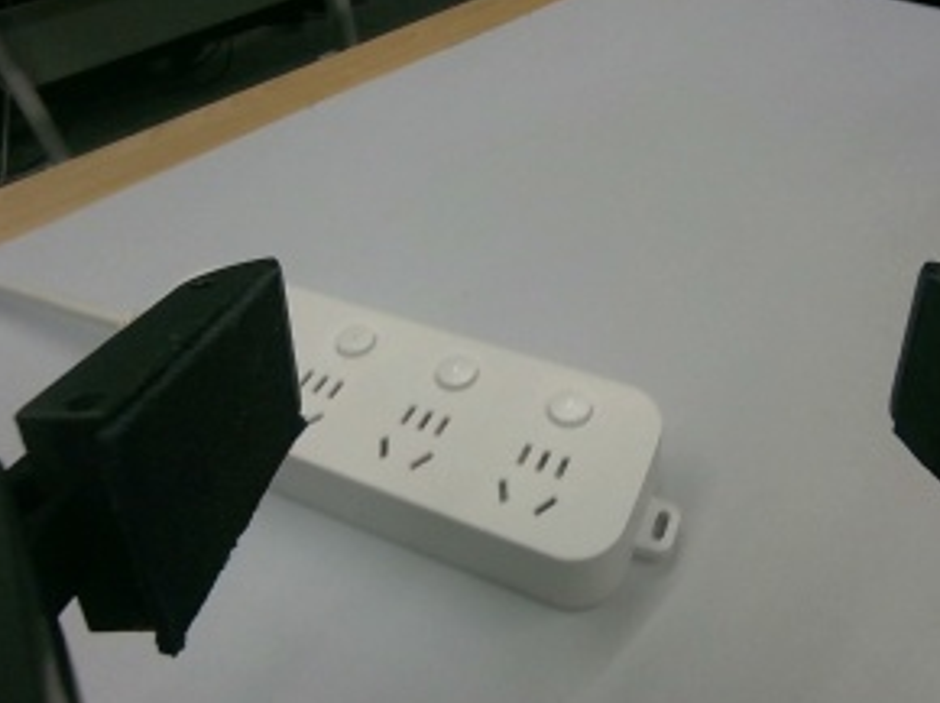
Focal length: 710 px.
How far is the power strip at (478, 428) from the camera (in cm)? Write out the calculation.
Real size ≈ 7.3 cm
Edges: (441, 554), (502, 349)
Size in pixels = √((502 - 441)² + (554 - 349)²) = 214 px
Depth = focal length × real size / size in pixels = 710 × 7.3 / 214 = 24.2 cm
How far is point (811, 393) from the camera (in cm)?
27.5
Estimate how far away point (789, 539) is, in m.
0.231
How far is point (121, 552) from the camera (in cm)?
6.5
